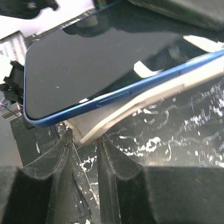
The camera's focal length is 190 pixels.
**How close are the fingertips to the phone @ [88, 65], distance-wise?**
Measured from the fingertips, the phone @ [88, 65] is 2.5 inches away.

